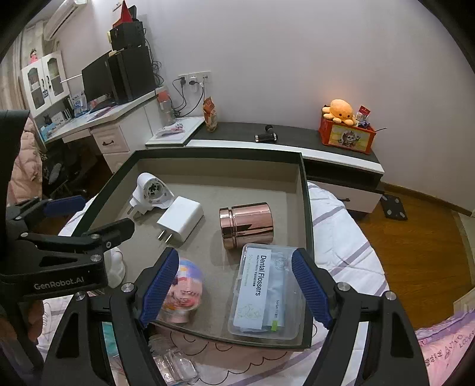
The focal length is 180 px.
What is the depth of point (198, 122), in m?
1.152
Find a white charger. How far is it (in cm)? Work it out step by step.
Location: (181, 218)
Edge pixels: (164, 241), (193, 200)
Apparent size = √((193 - 164)² + (241 - 200)²) = 50 px
Real size ≈ 6.5 cm
Depth = focal length · real size / apparent size = 180 · 6.5 / 50 = 23.4 cm
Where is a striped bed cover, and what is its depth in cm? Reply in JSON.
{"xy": [341, 235], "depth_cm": 20.4}
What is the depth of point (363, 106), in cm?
83.9
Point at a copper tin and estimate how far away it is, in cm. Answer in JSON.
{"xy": [248, 226], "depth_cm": 17.8}
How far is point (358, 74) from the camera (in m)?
0.708
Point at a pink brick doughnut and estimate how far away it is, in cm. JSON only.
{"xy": [185, 291], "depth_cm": 14.0}
